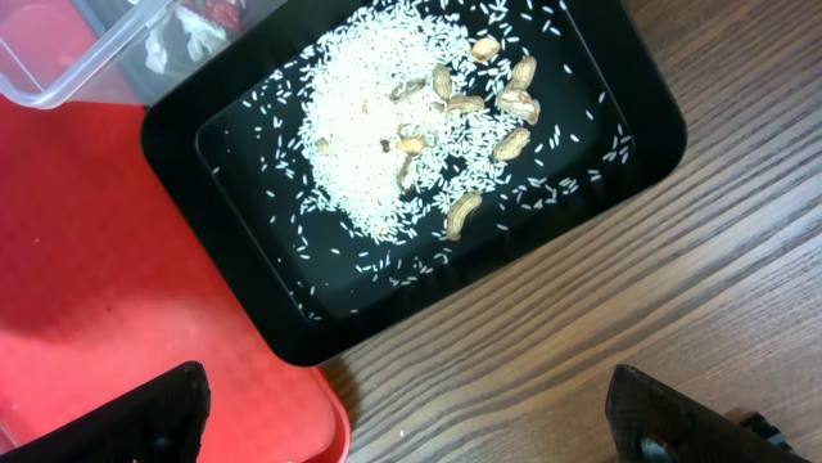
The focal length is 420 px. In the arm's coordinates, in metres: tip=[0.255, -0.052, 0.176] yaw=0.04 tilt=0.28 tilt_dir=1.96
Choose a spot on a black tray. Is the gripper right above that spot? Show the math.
Black tray: at (310, 332)
Going straight down, the gripper lands at: (435, 238)
Error right in the picture ≈ -0.086 m
Error up in the picture ≈ -0.069 m
Picture right, in the arm's axes = (cos(yaw), sin(yaw)) = (cos(0.04), sin(0.04)) = (0.999, 0.040)
Picture up, in the arm's axes = (-sin(yaw), cos(yaw)) = (-0.040, 0.999)
Move = error right × picture right + error up × picture up = -0.086 × (0.999, 0.040) + (-0.069) × (-0.040, 0.999) = (-0.083, -0.072) m
New position = tip + move = (0.255, -0.052) + (-0.083, -0.072) = (0.172, -0.124) m
Distance to move = √((-0.083)² + (-0.072)²) = 0.110 m
Lined up (within 0.02 m)? 0.110 ≥ 0.02, so no
